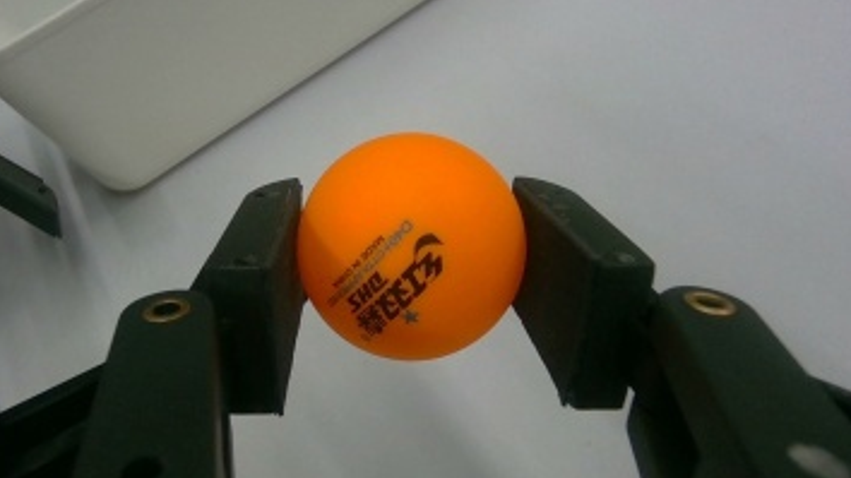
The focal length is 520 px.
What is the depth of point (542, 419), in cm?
16.6
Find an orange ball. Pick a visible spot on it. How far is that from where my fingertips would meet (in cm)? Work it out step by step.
Where the fingertips would meet: at (410, 263), depth ≈ 11.2 cm
Orange ball: at (409, 243), depth ≈ 8.0 cm
Forward = object depth − fingertip depth = 8.0 − 11.2 = -3.2 cm
Right of the fingertips ≈ -0.3 cm
Down from the fingertips ≈ -0.5 cm
Distance = √(forward² + right² + down²) = √((-3.2)² + (-0.3)² + (-0.5)²) = 3.3 cm
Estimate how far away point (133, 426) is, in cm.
5.2
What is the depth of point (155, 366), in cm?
6.0
